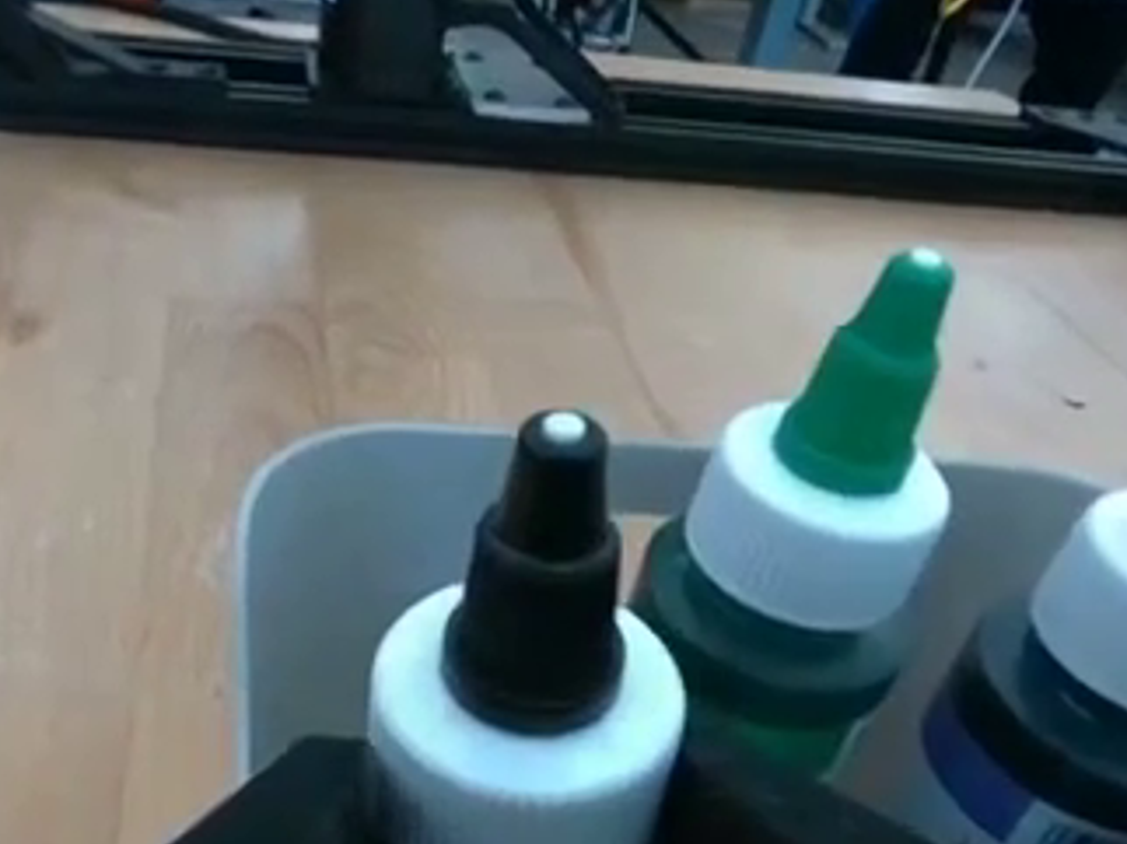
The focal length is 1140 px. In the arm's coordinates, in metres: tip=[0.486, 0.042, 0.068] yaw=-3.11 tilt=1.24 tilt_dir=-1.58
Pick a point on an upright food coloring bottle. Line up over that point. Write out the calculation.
Upright food coloring bottle: at (512, 824)
Where the gripper would land: (513, 761)
Gap right in the picture ≈ -0.004 m
Gap up in the picture ≈ -0.018 m
Picture right, in the arm's axes = (cos(yaw), sin(yaw)) = (cos(-3.11), sin(-3.11)) = (-1.000, -0.032)
Picture up, in the arm's axes = (-sin(yaw), cos(yaw)) = (0.032, -1.000)
Move = gap right · picture right + gap up · picture up = -0.004 · (-1.000, -0.032) + (-0.018) · (0.032, -1.000) = (0.003, 0.018) m
Goal = tip + move = (0.486, 0.042) + (0.003, 0.018) = (0.489, 0.060) m
Length of the move = √(0.003² + 0.018²) = 0.018 m
Lined up already (within 0.02 m)? 0.018 < 0.02, so yes
